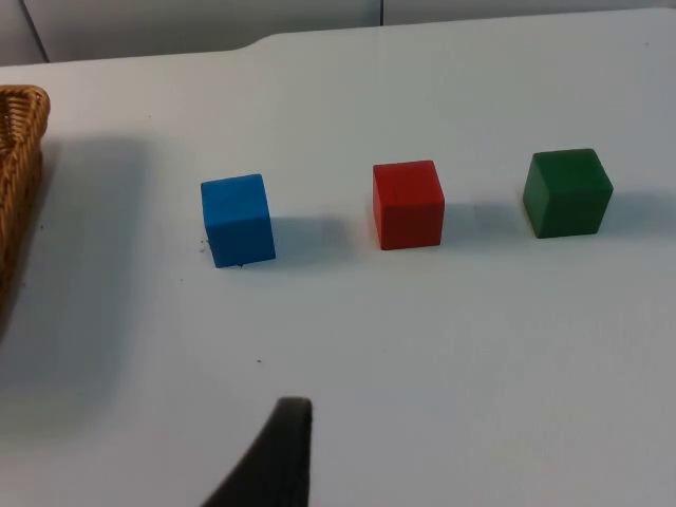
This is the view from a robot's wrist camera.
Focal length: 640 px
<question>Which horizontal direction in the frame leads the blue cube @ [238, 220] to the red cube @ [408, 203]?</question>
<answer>Right</answer>
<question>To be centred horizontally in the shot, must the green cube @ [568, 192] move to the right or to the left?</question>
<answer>Left</answer>
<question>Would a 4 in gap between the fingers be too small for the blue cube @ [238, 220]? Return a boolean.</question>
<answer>False</answer>
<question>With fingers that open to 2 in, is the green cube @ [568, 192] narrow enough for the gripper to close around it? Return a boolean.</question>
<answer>False</answer>
